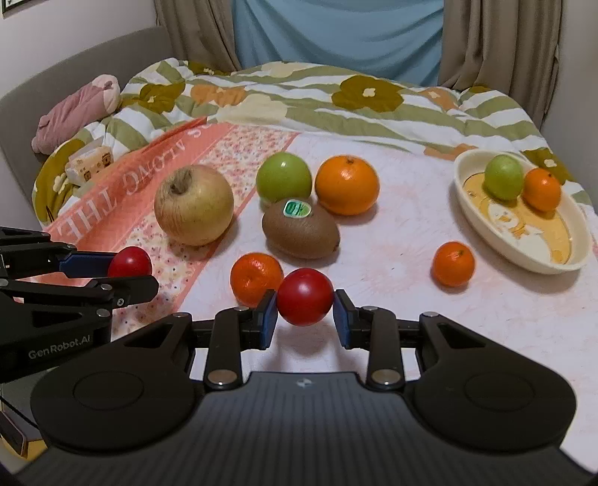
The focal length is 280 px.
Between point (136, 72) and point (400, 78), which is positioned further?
point (400, 78)

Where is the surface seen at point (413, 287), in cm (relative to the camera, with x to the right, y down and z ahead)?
(8.7, 4.4, 20.7)

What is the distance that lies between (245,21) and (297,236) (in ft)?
5.26

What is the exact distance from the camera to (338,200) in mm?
244

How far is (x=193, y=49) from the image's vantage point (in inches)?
49.70

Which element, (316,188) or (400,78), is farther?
(400,78)

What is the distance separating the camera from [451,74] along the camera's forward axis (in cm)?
103.6

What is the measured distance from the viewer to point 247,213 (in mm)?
272

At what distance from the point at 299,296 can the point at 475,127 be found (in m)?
0.89

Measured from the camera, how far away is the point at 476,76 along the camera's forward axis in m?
0.91

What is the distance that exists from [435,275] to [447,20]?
1289mm

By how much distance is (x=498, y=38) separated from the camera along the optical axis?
2.454 feet

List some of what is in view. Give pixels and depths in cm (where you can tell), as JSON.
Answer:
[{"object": "pink plush", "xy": [75, 112]}, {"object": "striped quilt", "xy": [299, 101], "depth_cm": 89.1}, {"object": "small packet", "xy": [90, 165], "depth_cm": 61.0}]

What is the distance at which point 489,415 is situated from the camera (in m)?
0.04

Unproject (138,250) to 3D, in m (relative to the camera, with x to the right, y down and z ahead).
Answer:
(-0.111, 0.013, 0.164)

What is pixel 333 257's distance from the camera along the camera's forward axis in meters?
0.23

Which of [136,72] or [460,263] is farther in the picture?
[136,72]

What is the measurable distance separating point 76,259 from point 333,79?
1077mm
